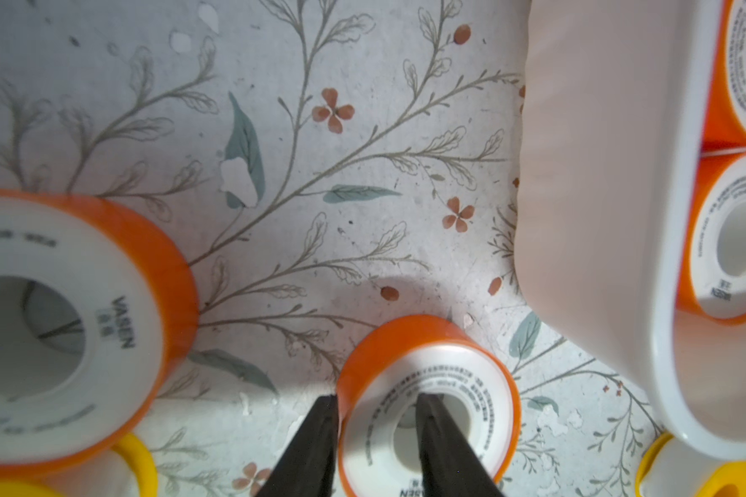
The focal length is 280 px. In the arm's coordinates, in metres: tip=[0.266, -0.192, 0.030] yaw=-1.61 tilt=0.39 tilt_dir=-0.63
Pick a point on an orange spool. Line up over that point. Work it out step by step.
Orange spool: pixel (77, 244)
Spot straight below the gripper: (385, 409)
Gap right in the image ≈ -0.082 m
Gap up in the image ≈ 0.055 m
Image right, in the arm's axes = (cos(yaw), sin(yaw)) = (cos(-1.61), sin(-1.61)) = (-0.039, -0.999)
Image up, in the arm's axes = (-sin(yaw), cos(yaw)) = (0.999, -0.039)
Move = gap right × image right + gap up × image up = -0.082 × (-0.039, -0.999) + 0.055 × (0.999, -0.039) = (0.058, 0.080) m
New position = tip + move = (0.266, -0.192) + (0.058, 0.080) = (0.324, -0.112) m
Distance to move = √(0.058² + 0.080²) = 0.099 m
Lined up before moving (within 0.02 m)? 0.099 ≥ 0.02, so no
